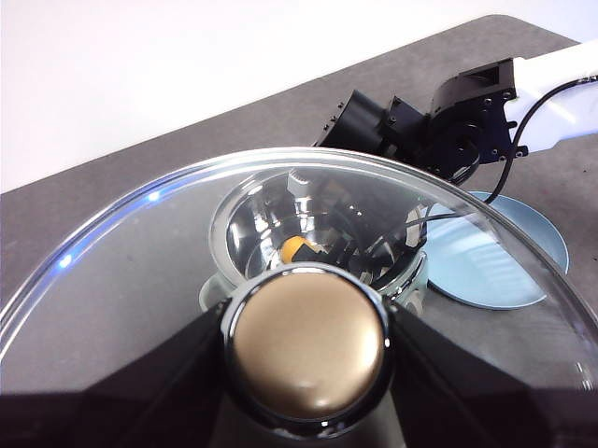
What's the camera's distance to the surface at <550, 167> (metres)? Roughly 0.690 m
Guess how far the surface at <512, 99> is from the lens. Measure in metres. Roughly 0.330 m
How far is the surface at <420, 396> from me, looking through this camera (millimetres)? Roughly 96 mm
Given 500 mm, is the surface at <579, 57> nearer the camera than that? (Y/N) Y
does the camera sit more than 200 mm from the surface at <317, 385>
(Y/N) N
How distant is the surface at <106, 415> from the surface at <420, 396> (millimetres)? Roughly 65 mm
